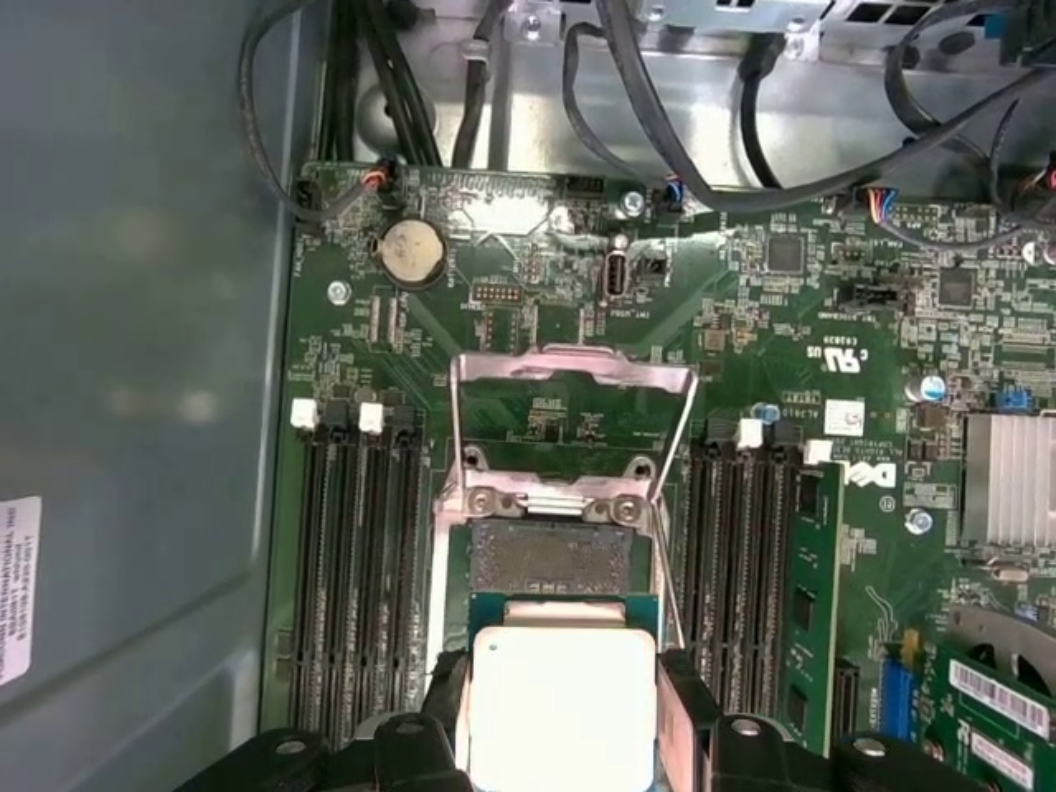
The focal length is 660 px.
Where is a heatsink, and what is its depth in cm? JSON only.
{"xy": [1010, 461], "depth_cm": 20.5}
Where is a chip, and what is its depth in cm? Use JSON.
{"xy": [782, 248], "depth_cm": 21.6}
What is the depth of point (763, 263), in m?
0.216
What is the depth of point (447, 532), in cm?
21.0
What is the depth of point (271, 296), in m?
0.206
